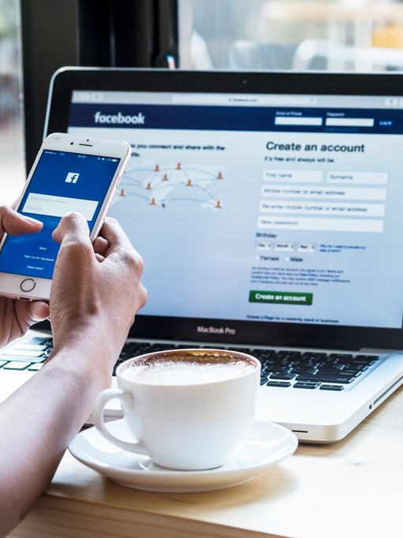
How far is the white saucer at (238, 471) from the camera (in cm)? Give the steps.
Edges: (67, 448), (295, 450)
Physical size: about 14.9 cm
Size in the image = sqrt((295 - 67)^2 + (450 - 448)^2) = 228 px
Focal length: about 1880 px
Distance from the camera = focal length * physical size / size in the image = 1880 * 14.9 / 228 = 122.9 cm
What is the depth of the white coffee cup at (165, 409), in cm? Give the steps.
Edges: (92, 411), (255, 411)
Physical size: about 10.4 cm
Size in the image = 255 - 92 = 163 px
Distance from the camera = focal length * physical size / size in the image = 1880 * 10.4 / 163 = 120.0 cm
